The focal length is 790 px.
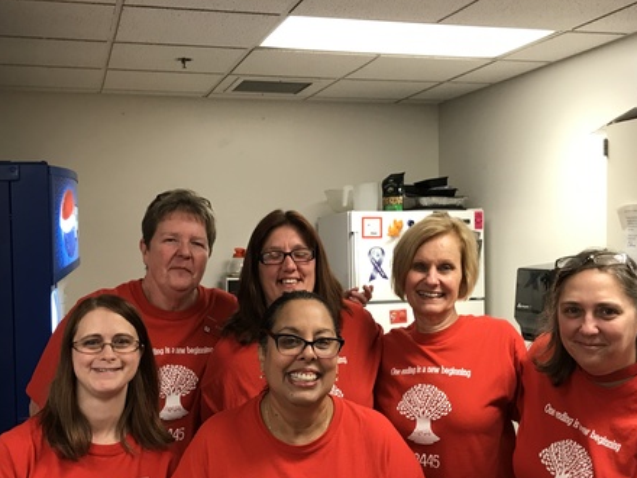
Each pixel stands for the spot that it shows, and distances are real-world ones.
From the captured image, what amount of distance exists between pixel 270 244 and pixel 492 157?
317 cm

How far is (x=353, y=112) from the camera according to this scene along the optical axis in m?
5.49

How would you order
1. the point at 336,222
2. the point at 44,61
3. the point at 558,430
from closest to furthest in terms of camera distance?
the point at 558,430
the point at 44,61
the point at 336,222

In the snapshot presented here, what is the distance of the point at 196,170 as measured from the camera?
5221 millimetres

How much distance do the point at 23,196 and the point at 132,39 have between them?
115cm

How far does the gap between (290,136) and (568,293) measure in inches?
155

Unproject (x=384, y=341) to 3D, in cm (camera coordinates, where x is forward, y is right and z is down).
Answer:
(200, 17, 26)

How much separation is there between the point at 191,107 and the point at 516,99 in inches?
80.7

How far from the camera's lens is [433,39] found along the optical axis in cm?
375

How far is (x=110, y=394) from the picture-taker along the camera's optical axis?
5.44 feet

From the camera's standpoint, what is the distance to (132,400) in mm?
1707

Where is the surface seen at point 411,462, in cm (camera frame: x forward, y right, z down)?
(157, 19, 45)

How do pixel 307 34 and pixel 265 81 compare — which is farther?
pixel 265 81

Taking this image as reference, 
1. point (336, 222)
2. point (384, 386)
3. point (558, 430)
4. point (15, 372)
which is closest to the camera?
point (558, 430)

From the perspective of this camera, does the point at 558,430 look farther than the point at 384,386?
No

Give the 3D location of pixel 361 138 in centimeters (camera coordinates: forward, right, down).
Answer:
(551, 30, -69)

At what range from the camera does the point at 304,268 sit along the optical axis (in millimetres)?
1972

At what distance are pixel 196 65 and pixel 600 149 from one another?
81.6 inches

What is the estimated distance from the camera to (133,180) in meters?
5.09

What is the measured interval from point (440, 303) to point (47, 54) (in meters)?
2.76

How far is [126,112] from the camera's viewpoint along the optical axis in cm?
509

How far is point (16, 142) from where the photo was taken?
4909 mm
